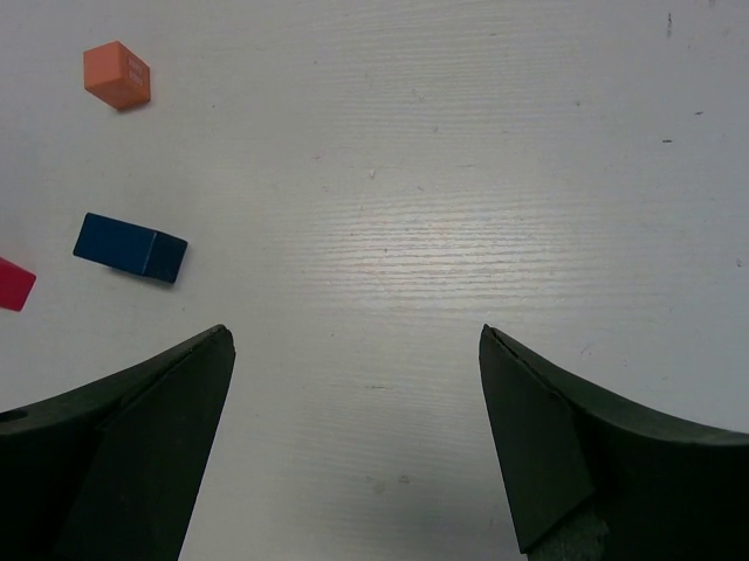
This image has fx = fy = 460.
### If the photo were a map with north at the top, would the orange cube at column 115, row 75 be south of the blue block at column 123, row 246?
No

### If the blue block at column 123, row 246 were nudged away from the picture's centre line, which way would it travel, right or left?
Left

### Would it be wrong to say the orange cube at column 115, row 75 is in the left half of the picture?
No

### If the orange cube at column 115, row 75 were pushed sideways toward the image's nearest edge, would it go left or right?
Left

